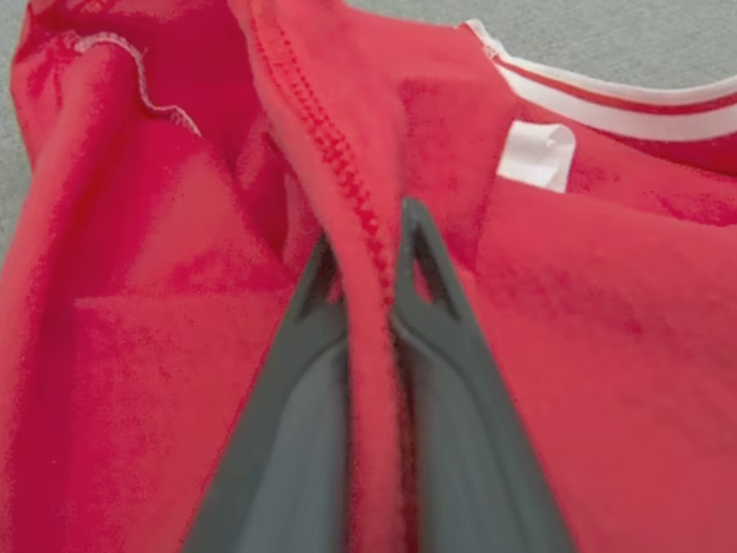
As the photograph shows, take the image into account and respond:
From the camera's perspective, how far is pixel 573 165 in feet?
0.61

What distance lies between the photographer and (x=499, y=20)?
0.28 m

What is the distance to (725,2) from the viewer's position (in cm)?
31.9

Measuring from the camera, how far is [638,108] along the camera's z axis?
7.73 inches

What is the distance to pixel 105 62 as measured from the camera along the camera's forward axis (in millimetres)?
163

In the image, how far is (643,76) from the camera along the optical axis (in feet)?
0.86

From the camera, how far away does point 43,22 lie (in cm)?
16.6
